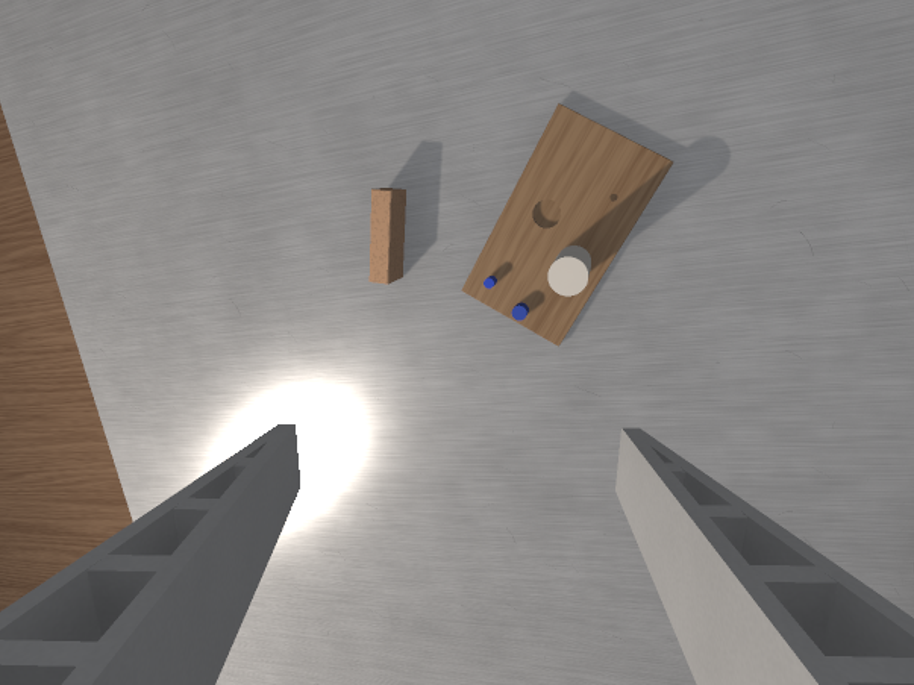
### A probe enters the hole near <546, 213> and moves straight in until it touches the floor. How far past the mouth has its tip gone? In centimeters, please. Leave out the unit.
0.5

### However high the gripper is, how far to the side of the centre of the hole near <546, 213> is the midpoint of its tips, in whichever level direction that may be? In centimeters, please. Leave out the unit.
4.4

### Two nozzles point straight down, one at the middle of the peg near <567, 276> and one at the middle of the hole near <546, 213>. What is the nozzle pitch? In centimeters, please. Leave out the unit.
4.2

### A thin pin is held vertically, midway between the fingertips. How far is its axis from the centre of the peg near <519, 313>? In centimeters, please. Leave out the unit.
4.2

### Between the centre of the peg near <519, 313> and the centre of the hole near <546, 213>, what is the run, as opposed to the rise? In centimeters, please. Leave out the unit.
7.7

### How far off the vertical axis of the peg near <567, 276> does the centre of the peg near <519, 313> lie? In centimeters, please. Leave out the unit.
5.5

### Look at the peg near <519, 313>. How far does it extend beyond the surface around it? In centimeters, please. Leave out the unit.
1.1

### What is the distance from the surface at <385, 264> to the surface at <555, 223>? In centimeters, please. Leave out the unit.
13.5

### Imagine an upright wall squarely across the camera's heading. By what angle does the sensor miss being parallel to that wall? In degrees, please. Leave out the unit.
67

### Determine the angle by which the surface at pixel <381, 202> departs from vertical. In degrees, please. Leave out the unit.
90

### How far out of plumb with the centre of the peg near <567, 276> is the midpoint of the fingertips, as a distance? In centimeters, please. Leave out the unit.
1.3

